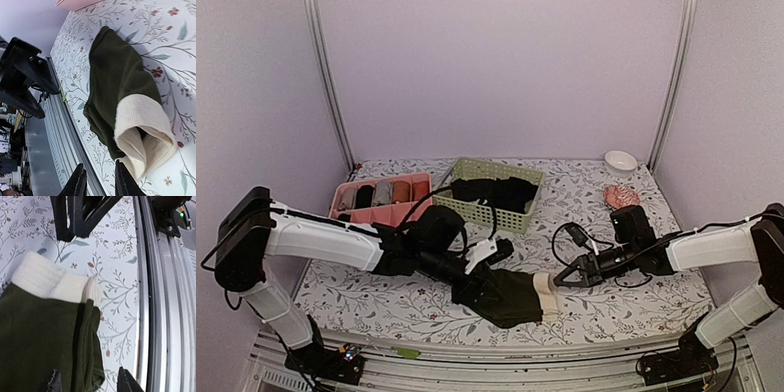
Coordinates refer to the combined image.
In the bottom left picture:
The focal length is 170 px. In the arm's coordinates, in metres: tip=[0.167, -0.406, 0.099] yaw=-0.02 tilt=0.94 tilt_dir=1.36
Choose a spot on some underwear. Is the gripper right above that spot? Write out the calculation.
Underwear: at (27, 343)
Spot straight below the gripper: (71, 374)
Offset right in the image ≈ -0.051 m
Offset up in the image ≈ 0.030 m
Image right, in the arm's axes = (cos(yaw), sin(yaw)) = (cos(-0.02), sin(-0.02)) = (1.000, -0.020)
Image up, in the arm's axes = (-sin(yaw), cos(yaw)) = (0.020, 1.000)
Move = offset right × image right + offset up × image up = -0.051 × (1.000, -0.020) + 0.030 × (0.020, 1.000) = (-0.050, 0.031) m
Goal = tip + move = (0.167, -0.406) + (-0.050, 0.031) = (0.117, -0.375) m
Distance to move = √((-0.050)² + 0.031²) = 0.059 m
Lined up (within 0.02 m)? 0.059 ≥ 0.02, so no
